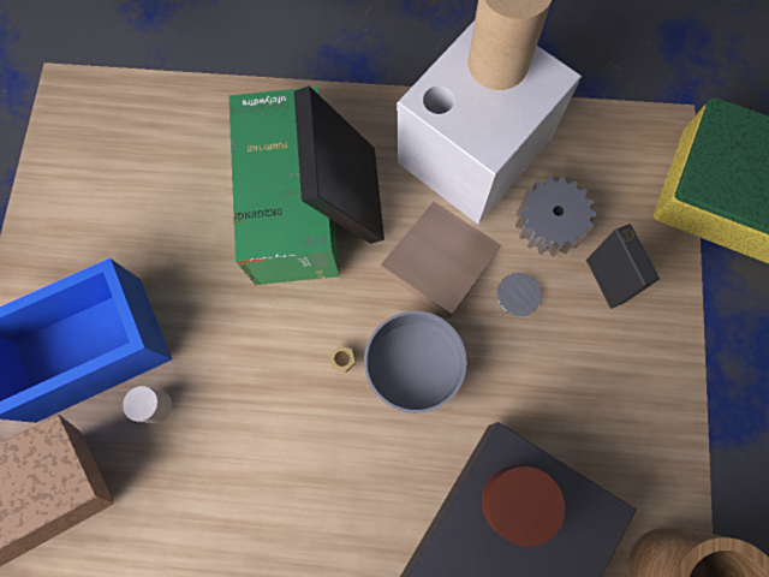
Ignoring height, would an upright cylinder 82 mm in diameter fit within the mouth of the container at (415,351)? No
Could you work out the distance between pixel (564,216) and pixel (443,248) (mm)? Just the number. 70
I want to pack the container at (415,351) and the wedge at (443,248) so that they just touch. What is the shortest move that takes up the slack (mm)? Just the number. 8
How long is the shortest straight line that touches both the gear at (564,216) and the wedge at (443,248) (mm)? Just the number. 12
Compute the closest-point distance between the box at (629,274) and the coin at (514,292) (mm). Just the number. 32
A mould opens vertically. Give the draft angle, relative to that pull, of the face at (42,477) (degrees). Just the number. 75
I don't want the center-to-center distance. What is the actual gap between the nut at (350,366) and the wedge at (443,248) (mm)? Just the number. 47
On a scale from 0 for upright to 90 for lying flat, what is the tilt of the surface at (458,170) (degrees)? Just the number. 0
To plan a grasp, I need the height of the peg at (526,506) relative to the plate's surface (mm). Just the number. 24
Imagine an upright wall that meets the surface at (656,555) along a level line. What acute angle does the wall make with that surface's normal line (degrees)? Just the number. 88
